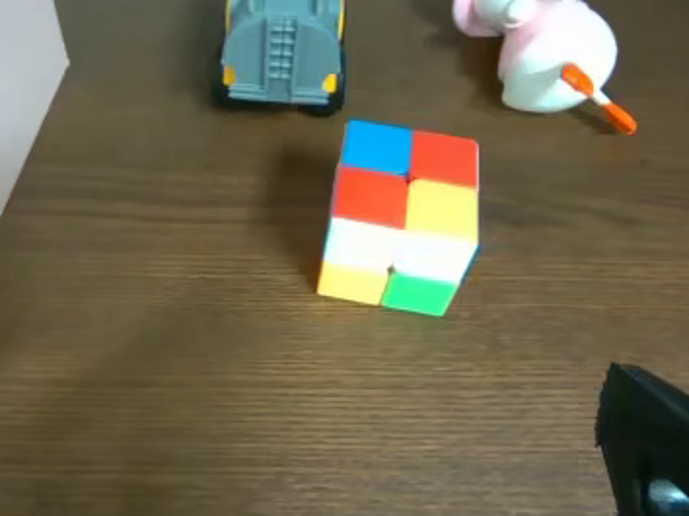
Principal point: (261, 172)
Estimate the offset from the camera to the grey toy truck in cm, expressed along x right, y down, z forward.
(0.9, -4.6, 27.5)
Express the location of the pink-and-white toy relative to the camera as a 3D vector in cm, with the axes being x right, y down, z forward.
(12.9, -8.7, 31.9)
